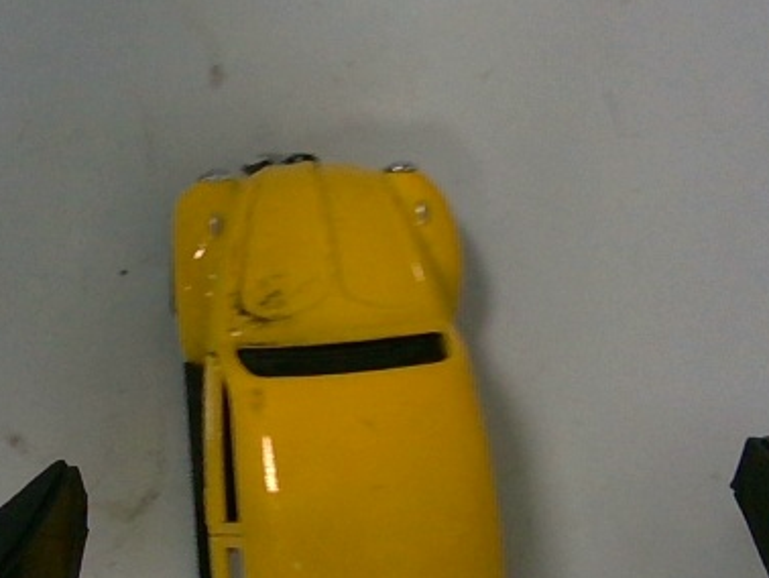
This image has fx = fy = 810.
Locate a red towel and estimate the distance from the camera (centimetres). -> No red towel in view.
What offset, measured in the gripper's frame, separates the fingertips from the yellow beetle toy at pixel x=342, y=501 in centimetres? Count right and down and forward as positive. -> -0.4, 0.4, -0.1
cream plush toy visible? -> No.
